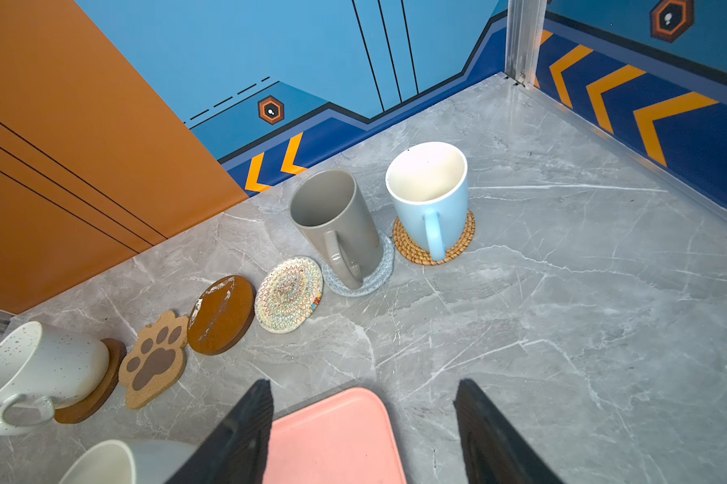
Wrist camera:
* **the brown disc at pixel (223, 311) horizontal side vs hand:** Left.
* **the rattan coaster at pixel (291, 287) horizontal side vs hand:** Left.
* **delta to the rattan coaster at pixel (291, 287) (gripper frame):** 4.1 inches left / 5.8 inches down / 10.0 inches forward.
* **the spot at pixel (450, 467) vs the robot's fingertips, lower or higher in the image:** Lower.
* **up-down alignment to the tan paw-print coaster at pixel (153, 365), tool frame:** 9.6 inches down.
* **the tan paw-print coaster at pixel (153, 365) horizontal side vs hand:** Left.
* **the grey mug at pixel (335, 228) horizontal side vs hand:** Left.
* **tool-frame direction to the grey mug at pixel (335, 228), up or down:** Down.
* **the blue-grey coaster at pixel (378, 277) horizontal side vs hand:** Right.
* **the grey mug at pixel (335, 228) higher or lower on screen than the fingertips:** Higher.
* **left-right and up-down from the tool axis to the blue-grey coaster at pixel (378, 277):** 0.7 inches right / 4.6 inches down.
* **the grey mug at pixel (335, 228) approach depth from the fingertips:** 7.5 inches.
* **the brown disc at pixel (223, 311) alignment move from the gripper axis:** 8.0 inches left / 7.1 inches down.
